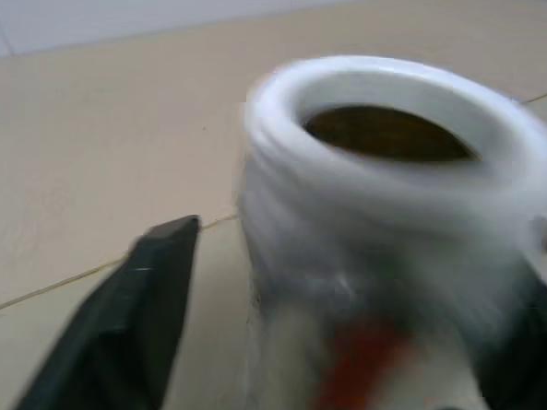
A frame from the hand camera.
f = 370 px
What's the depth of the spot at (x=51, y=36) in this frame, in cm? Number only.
43.1
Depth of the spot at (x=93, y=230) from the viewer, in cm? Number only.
20.3
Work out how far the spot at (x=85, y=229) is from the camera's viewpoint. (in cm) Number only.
20.4
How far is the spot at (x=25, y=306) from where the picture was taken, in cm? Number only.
16.6
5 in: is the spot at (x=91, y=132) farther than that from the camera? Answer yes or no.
yes
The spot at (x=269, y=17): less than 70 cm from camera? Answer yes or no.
yes
